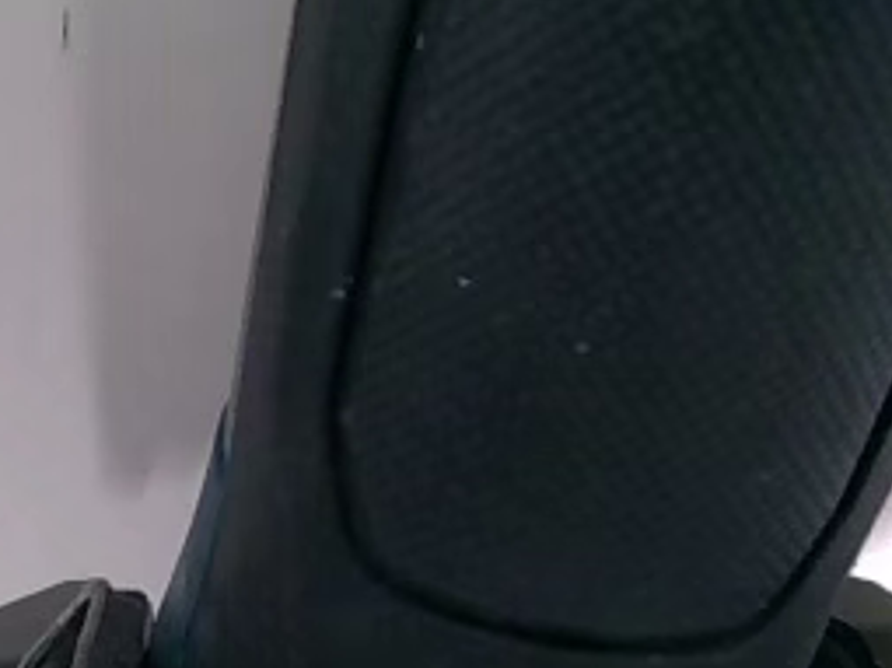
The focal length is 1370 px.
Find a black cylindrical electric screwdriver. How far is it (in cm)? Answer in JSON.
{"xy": [697, 50], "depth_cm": 5.6}
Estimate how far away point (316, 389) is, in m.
0.065
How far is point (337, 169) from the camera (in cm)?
6.2
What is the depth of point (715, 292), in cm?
6.1
